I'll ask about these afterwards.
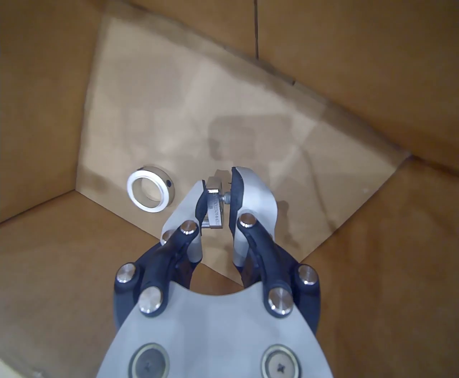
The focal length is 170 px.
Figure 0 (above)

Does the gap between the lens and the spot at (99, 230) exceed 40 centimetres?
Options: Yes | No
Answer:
No
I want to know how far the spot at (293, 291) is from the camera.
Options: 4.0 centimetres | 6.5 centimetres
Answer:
6.5 centimetres
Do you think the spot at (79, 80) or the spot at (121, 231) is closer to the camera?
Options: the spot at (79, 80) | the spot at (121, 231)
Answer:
the spot at (79, 80)
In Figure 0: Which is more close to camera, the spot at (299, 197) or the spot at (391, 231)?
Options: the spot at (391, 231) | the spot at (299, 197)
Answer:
the spot at (391, 231)
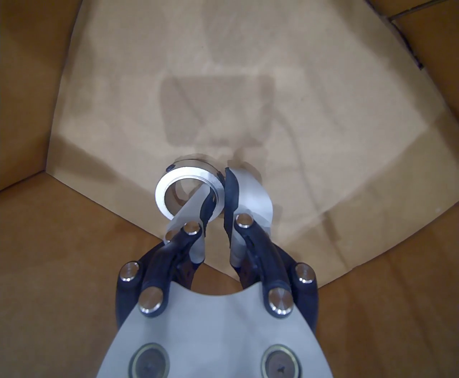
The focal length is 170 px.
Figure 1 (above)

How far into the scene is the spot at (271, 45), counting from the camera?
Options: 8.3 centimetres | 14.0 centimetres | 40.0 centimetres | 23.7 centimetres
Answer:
8.3 centimetres
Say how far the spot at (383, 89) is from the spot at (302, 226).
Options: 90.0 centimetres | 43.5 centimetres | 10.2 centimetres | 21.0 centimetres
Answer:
10.2 centimetres
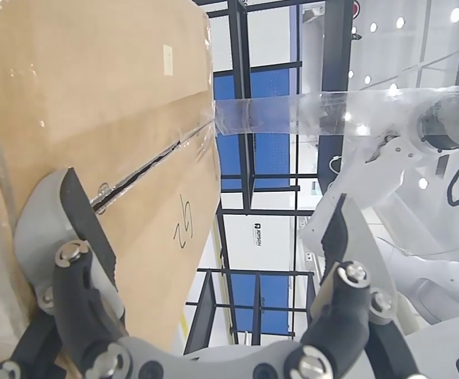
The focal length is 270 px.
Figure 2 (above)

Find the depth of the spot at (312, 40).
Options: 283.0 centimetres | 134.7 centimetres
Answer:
283.0 centimetres
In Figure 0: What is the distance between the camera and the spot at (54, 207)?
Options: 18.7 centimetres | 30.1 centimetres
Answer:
18.7 centimetres
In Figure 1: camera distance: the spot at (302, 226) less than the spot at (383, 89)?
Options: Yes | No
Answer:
No
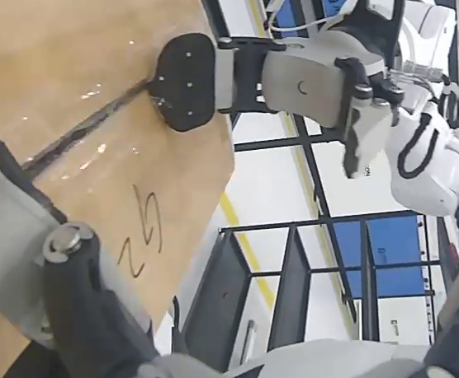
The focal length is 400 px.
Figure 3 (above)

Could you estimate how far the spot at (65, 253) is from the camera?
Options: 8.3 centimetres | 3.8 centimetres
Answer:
8.3 centimetres
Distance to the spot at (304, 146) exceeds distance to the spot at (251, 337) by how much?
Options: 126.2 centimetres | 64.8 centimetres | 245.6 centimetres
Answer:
126.2 centimetres
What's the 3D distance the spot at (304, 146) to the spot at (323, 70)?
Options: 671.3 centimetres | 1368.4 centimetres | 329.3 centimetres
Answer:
329.3 centimetres
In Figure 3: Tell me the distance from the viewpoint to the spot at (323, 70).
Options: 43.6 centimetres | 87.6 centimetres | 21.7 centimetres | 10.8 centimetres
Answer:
21.7 centimetres
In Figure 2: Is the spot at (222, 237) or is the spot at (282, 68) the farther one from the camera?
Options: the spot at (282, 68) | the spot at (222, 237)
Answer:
the spot at (222, 237)
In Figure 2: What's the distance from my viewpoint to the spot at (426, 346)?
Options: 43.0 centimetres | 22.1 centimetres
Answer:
43.0 centimetres
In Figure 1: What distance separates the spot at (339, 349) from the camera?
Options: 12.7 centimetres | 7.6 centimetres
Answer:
12.7 centimetres
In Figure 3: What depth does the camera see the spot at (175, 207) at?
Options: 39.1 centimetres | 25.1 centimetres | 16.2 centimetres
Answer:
25.1 centimetres
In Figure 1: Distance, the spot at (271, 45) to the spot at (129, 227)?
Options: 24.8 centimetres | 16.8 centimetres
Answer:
16.8 centimetres
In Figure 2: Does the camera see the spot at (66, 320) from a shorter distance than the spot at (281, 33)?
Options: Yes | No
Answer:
Yes
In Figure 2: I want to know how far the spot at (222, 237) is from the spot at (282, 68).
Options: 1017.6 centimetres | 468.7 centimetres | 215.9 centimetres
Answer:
215.9 centimetres
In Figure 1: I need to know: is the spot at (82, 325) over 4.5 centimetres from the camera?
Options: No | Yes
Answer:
Yes
